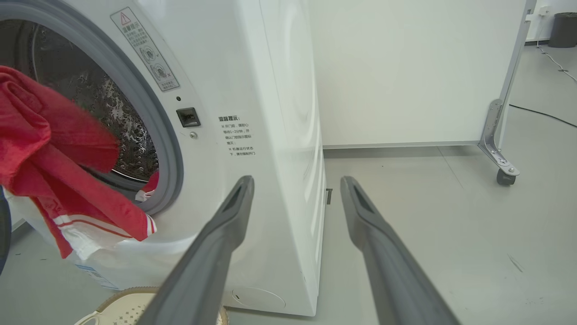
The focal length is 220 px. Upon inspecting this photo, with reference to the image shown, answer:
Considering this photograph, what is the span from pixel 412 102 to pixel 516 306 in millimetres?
650

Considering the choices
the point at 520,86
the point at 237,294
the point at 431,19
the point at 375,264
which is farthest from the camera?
the point at 520,86

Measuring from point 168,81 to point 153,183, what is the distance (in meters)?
0.191

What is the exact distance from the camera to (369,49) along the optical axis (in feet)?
2.393

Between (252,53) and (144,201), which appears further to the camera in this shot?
(144,201)

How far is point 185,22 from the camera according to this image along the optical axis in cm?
18.6

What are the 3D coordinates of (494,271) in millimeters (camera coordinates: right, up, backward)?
(510, -235, -518)

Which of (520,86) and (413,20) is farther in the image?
(520,86)

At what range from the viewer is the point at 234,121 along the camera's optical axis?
22.8cm

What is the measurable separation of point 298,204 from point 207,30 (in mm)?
251

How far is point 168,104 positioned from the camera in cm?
25.2

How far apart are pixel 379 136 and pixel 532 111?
1.208 meters

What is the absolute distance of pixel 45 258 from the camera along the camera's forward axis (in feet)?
2.542

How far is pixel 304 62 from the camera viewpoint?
46.8 cm

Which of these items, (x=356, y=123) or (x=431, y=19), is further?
(x=356, y=123)

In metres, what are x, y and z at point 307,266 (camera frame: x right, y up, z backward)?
(0.039, -0.169, -0.412)

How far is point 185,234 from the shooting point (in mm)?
397

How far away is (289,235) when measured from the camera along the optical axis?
323mm

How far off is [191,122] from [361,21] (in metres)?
0.697

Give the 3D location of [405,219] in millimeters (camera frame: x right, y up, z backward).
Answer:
(375, -136, -696)

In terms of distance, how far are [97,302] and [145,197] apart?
0.489m

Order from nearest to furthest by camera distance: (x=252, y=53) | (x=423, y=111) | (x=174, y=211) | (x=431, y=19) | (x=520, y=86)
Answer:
(x=252, y=53) → (x=174, y=211) → (x=431, y=19) → (x=423, y=111) → (x=520, y=86)

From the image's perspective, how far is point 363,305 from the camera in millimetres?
507
